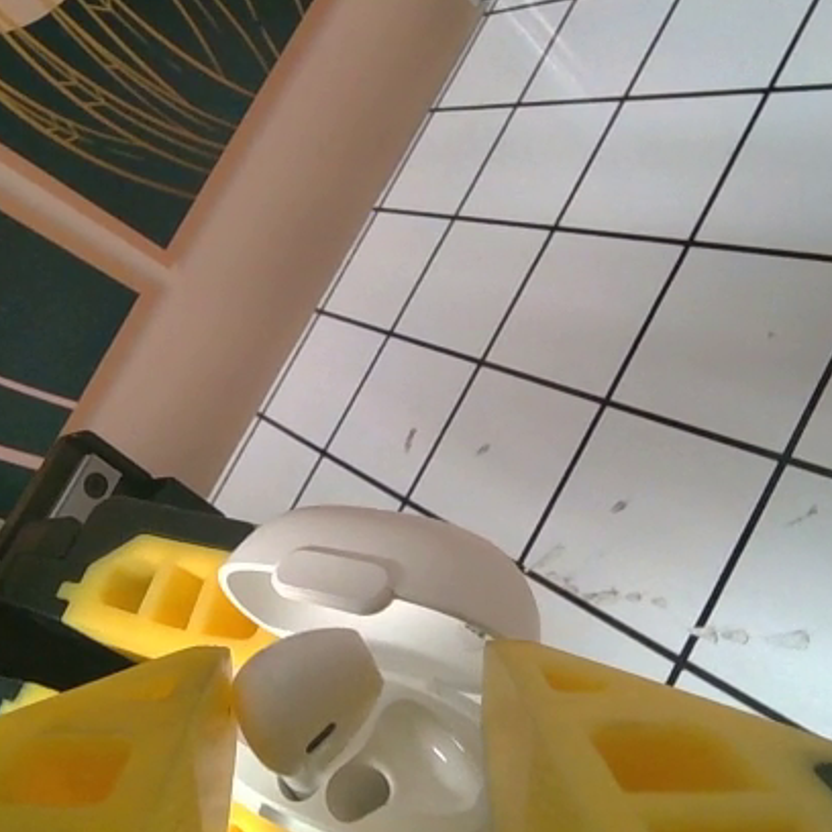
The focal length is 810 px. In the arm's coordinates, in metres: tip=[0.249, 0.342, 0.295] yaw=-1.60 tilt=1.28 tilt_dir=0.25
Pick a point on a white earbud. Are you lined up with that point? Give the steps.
White earbud: pixel (310, 690)
Where the gripper would land if lowered straight down: (368, 687)
Error right in the image ≈ -0.005 m
Error up in the image ≈ 0.000 m
Image right, in the arm's axes = (cos(yaw), sin(yaw)) = (cos(-1.60), sin(-1.60)) = (-0.029, -1.000)
Image up, in the arm's axes = (-sin(yaw), cos(yaw)) = (1.000, -0.029)
Move = error right × image right + error up × image up = -0.005 × (-0.029, -1.000) + 0.000 × (1.000, -0.029) = (0.000, 0.005) m
Target = tip + move = (0.249, 0.342) + (0.000, 0.005) = (0.249, 0.347) m
Length of the move = √(0.000² + 0.005²) = 0.005 m
Lined up (within 0.02 m)? 0.005 < 0.02, so yes
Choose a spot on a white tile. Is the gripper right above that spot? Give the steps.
White tile: pixel (733, 357)
Where the gripper would land if lowered straight down: (368, 687)
Error right in the image ≈ 0.001 m
Error up in the image ≈ 0.230 m
Image right, in the arm's axes = (cos(yaw), sin(yaw)) = (cos(-1.60), sin(-1.60)) = (-0.029, -1.000)
Image up, in the arm's axes = (-sin(yaw), cos(yaw)) = (1.000, -0.029)
Move = error right × image right + error up × image up = 0.001 × (-0.029, -1.000) + 0.230 × (1.000, -0.029) = (0.230, -0.008) m
Target = tip + move = (0.249, 0.342) + (0.230, -0.008) = (0.479, 0.334) m
Length of the move = √(0.230² + (-0.008)²) = 0.230 m
Lined up (within 0.02 m)? 0.230 ≥ 0.02, so no
